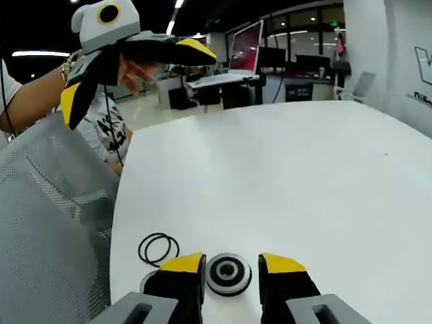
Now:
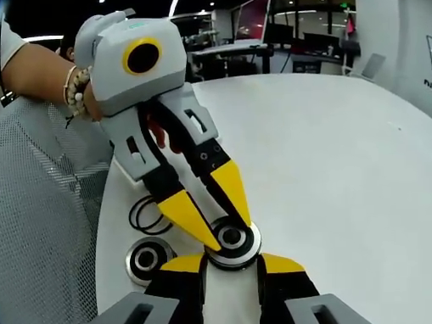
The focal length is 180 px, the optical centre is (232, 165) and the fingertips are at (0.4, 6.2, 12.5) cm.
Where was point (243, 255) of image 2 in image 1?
[237, 283]
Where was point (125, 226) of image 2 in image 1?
[135, 258]
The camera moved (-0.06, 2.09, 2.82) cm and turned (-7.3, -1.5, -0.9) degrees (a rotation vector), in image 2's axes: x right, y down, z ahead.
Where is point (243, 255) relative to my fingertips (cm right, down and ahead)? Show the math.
Match in image 1: (237, 283)
Lens distortion: too large to triangulate
Estimated depth ≈ 11.1 cm
Right of the camera ≈ 0.7 cm
Down from the camera ≈ 6.1 cm
From the fingertips = (right, down, depth) − fingertips = (0.7, 6.1, 11.1) − (0.4, 6.2, 12.5) = (0.3, -0.1, -1.4) cm
Between the fingers? yes
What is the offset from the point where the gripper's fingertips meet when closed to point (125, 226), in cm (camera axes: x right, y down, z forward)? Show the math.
Match in image 1: (135, 258)
Lens distortion: too large to triangulate
Estimated depth ≈ 14.8 cm
Right of the camera ≈ -10.6 cm
Down from the camera ≈ 6.1 cm
From the fingertips = (right, down, depth) − fingertips = (-10.6, 6.1, 14.8) − (0.4, 6.2, 12.5) = (-11.0, -0.1, 2.3) cm
Between the fingers? no
